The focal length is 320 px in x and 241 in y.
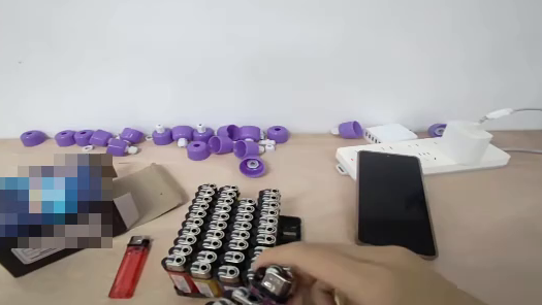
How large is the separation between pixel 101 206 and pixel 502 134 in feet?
2.164

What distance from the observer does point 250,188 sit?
1.574 ft

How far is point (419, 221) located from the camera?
1.371ft

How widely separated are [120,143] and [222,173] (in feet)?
0.633

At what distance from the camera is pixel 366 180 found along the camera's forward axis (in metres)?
0.456

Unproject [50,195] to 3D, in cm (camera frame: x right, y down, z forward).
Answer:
(-25.4, 6.7, 35.8)

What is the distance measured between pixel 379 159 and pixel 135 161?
1.228 feet

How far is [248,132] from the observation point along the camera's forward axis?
564mm

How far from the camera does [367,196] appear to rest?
1.435ft

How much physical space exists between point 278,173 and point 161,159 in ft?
0.643

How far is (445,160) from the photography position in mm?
514

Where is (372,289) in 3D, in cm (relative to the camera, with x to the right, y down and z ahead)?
(4.5, 8.1, 18.0)

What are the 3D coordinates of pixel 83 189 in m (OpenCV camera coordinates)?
(-0.225, 0.060, 0.376)

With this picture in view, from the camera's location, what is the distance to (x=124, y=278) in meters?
0.360

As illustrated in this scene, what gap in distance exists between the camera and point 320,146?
1.900ft

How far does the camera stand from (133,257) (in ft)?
1.251
